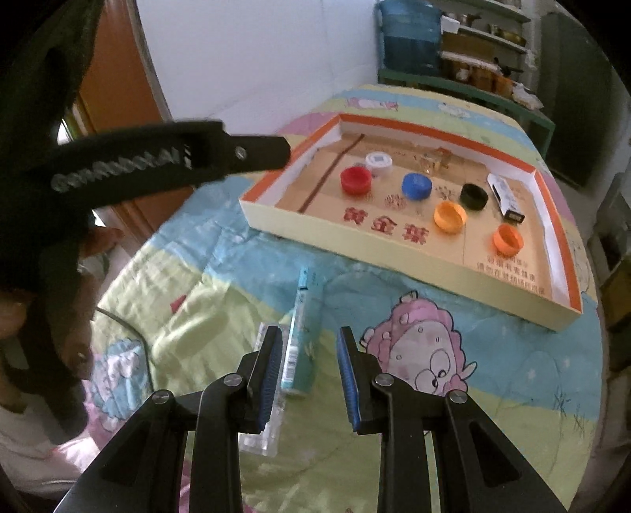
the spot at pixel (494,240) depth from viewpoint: 7 in
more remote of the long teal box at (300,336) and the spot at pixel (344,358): The long teal box at (300,336)
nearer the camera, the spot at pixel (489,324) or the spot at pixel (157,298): The spot at pixel (489,324)
